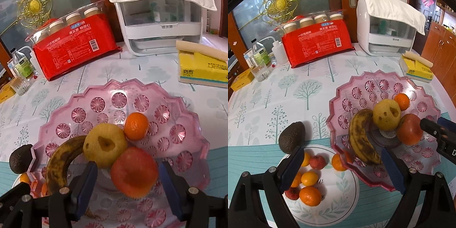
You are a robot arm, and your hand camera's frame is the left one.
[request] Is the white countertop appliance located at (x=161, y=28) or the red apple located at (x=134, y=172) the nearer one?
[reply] the red apple
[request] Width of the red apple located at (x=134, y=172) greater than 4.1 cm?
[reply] yes
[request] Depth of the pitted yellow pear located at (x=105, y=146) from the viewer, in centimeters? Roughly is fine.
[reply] approximately 20 cm
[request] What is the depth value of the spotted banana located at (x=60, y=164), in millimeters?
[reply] approximately 190 mm
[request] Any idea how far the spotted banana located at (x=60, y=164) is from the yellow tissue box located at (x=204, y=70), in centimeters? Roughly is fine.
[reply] approximately 34 cm
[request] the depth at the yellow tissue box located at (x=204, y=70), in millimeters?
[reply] approximately 253 mm
